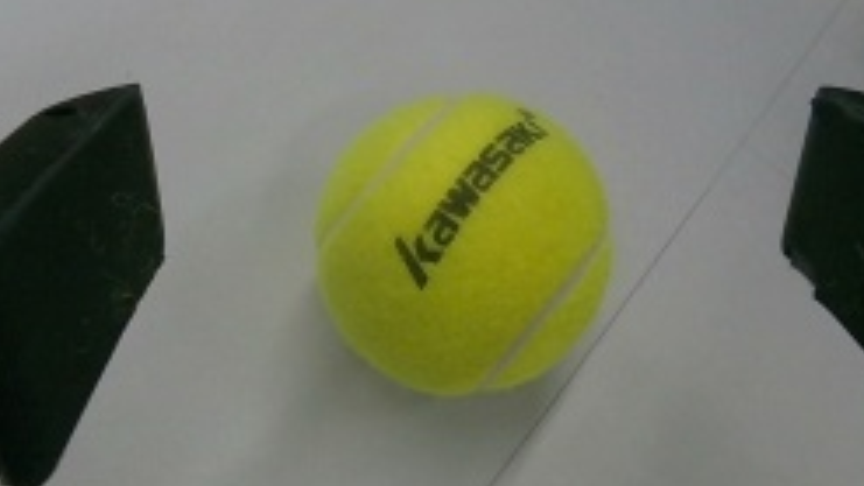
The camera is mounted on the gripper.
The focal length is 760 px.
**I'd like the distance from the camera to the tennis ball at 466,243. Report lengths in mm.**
I'd say 138mm.

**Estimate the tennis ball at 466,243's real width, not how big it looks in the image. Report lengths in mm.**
58mm wide.

